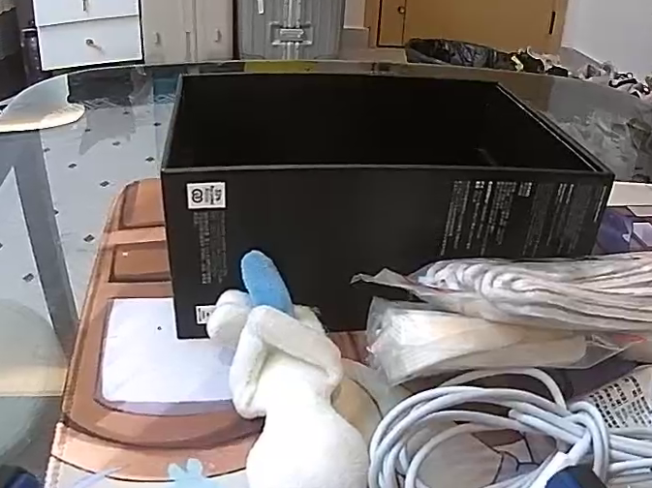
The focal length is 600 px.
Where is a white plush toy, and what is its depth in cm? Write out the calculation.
Position in the image: (285, 377)
Opposite edges: (231, 397), (342, 369)
Apparent size = √((342 − 231)² + (397 − 369)²) = 114 px
Real size ≈ 3.9 cm
Depth = focal length × real size / apparent size = 600 × 3.9 / 114 = 20.5 cm
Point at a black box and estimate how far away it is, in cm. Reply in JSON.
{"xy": [344, 175], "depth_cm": 20.2}
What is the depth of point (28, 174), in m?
0.372
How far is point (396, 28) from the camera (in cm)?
230.9
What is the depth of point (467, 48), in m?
1.353
